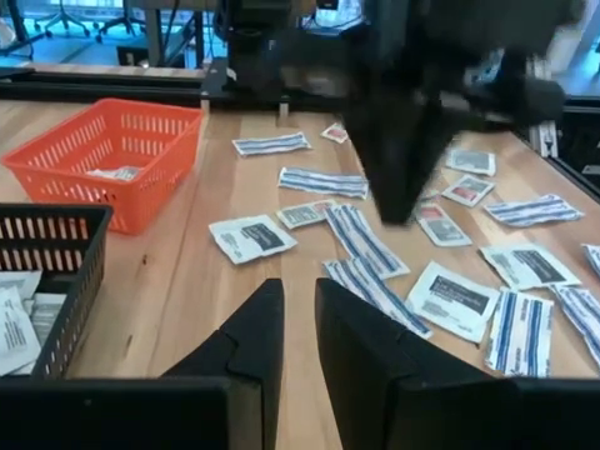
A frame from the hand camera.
[request] Suppose the arm on whichever side of the frame is closer handles the white strip packet at (451,300). Is that the right-side arm?
[reply] Yes.
[request] If the white strip packet at (451,300) is to end up where the small white packet at (251,238) is now, must it go left or right in the camera view?
[reply] Left.
